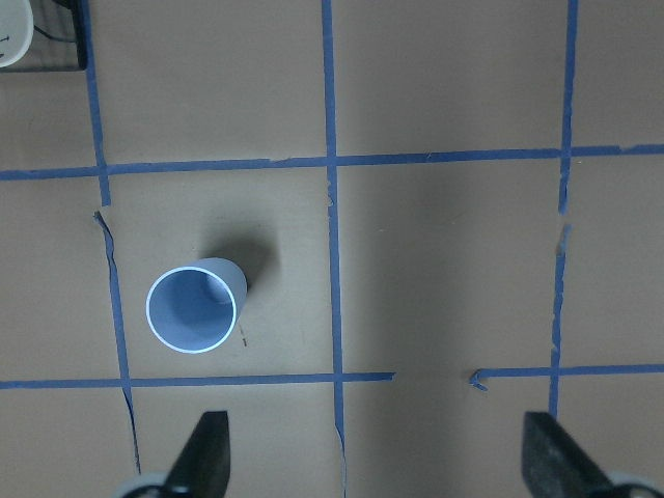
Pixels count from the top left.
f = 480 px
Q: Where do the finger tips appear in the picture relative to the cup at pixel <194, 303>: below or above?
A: below
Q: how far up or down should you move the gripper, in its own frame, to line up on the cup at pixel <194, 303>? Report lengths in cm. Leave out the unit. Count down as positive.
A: 3.7
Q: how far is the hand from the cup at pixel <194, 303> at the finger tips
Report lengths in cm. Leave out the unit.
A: 38.2
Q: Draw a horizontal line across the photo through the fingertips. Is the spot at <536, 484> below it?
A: yes
